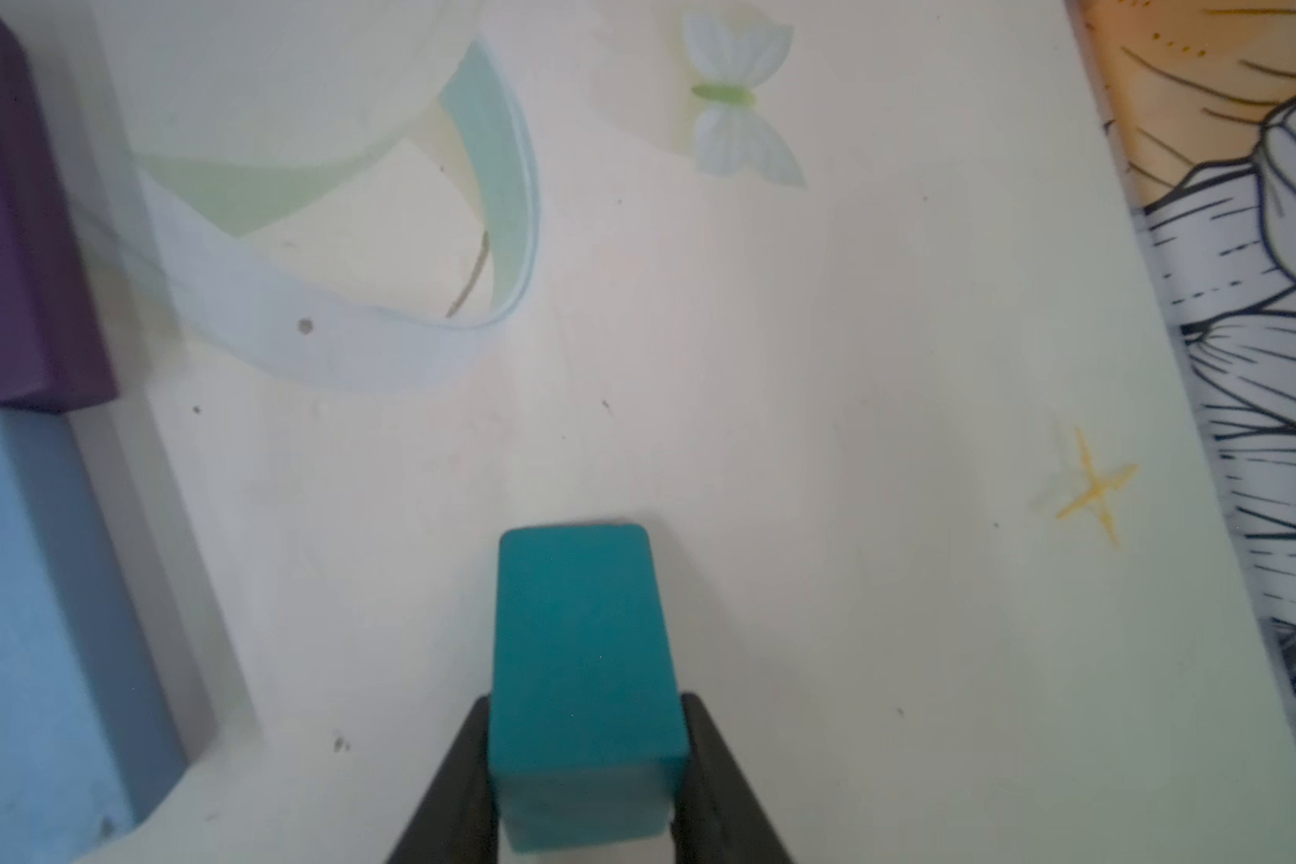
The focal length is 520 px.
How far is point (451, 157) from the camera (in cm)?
10.8
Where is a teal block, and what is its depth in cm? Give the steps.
Pixel: (587, 745)
Endpoints: (492, 694), (673, 673)
Size in the image = √((673 - 492)² + (694 - 673)²) = 182 px
Actual size ≈ 2.8 cm
Depth = focal length · actual size / size in the image = 520 · 2.8 / 182 = 8.0 cm
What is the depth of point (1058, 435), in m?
0.149
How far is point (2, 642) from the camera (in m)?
0.073
